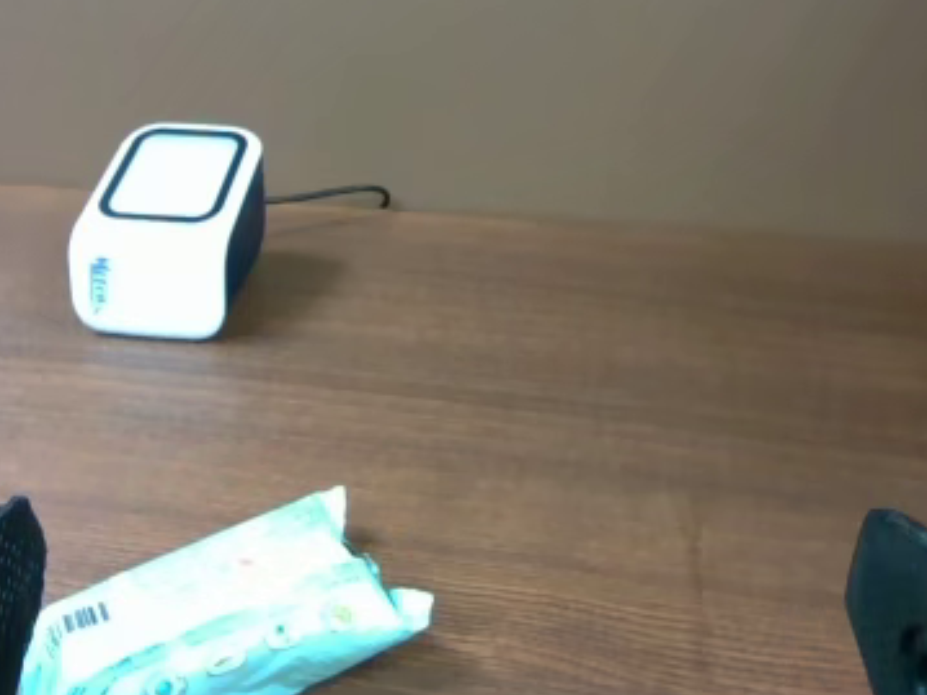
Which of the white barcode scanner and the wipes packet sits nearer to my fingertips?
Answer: The wipes packet — that one's closer.
